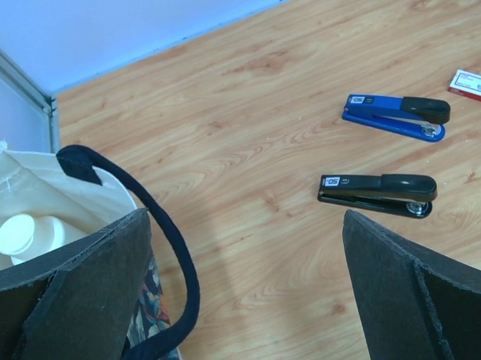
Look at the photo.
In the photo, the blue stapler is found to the right of the gripper.
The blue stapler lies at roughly 486 mm from the camera.
